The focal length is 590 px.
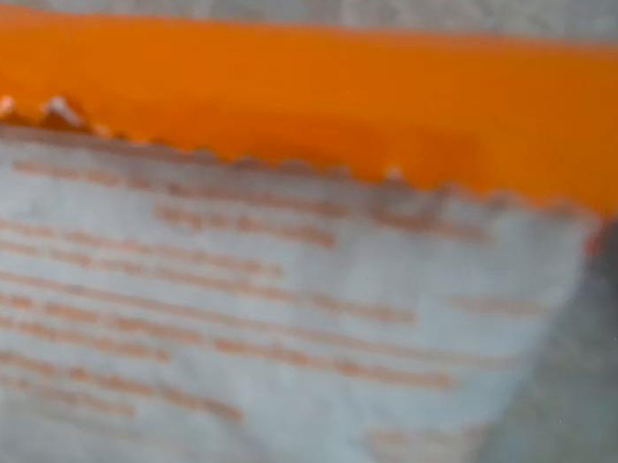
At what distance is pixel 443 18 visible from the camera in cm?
7.8

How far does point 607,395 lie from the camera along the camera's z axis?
0.096 m

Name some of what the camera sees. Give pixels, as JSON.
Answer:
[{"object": "orange packet", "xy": [185, 86]}]

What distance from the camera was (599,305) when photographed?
92 mm

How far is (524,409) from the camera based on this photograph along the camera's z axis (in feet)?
0.319

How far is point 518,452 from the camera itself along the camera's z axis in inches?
3.92

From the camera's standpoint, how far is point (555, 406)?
0.318 feet
